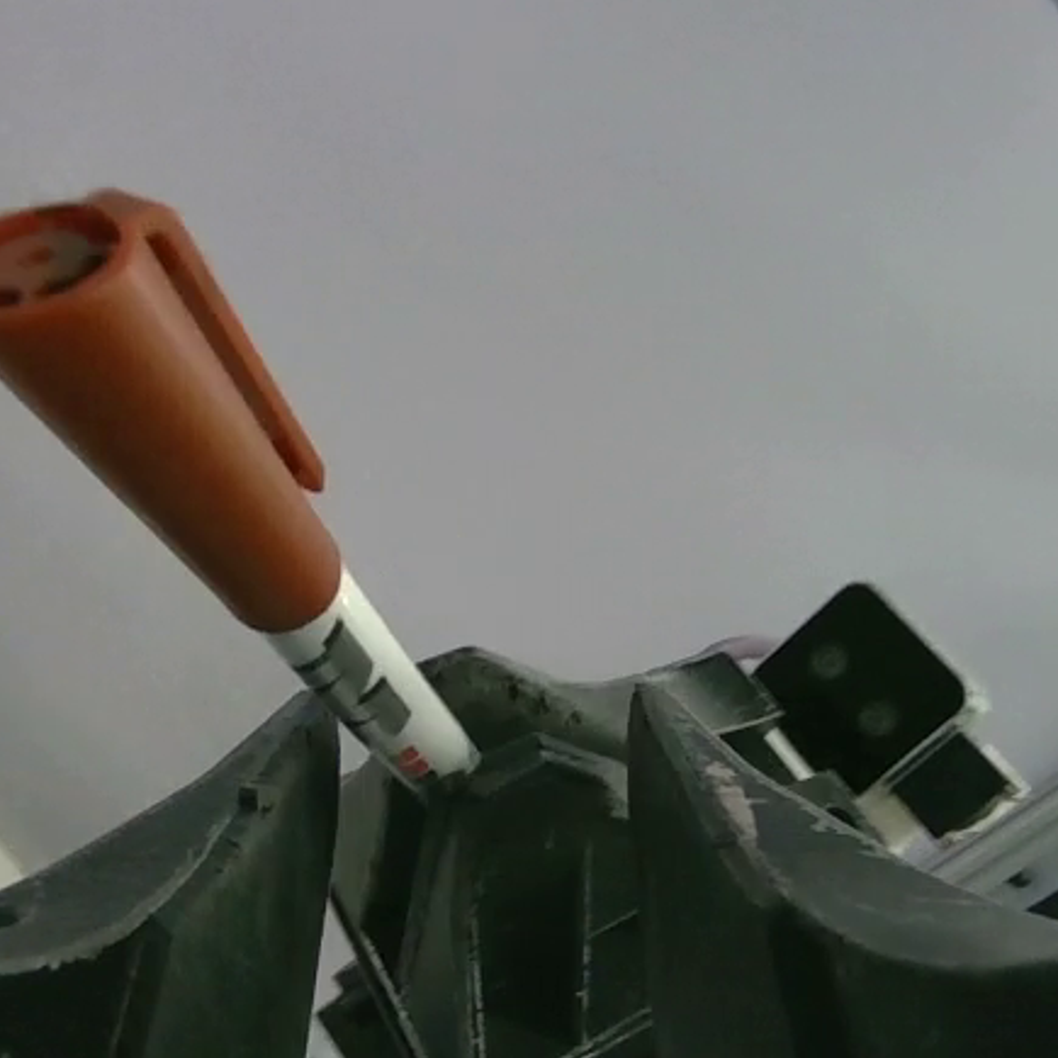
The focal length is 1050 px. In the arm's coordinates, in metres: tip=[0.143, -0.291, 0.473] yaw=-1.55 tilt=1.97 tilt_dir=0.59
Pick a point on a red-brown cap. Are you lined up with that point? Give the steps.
Red-brown cap: pixel (154, 407)
Spot straight below the gripper: (479, 711)
Error right in the picture ~ -0.048 m
Error up in the picture ~ -0.075 m, after correcting for the viewing angle (in raw pixels, the point is above the landing spot)
Picture right, in the arm's axes = (cos(yaw), sin(yaw)) = (cos(-1.55), sin(-1.55)) = (0.021, -1.000)
Picture up, in the arm's axes = (-sin(yaw), cos(yaw)) = (1.000, 0.021)
Move = error right * picture right + error up * picture up = -0.048 * (0.021, -1.000) + (-0.075) * (1.000, 0.021) = (-0.076, 0.046) m
Target = tip + move = (0.143, -0.291) + (-0.076, 0.046) = (0.067, -0.245) m
Distance to move = sqrt((-0.076)**2 + 0.046**2) = 0.089 m
Lined up (within 0.02 m)? 0.089 >= 0.02, so no
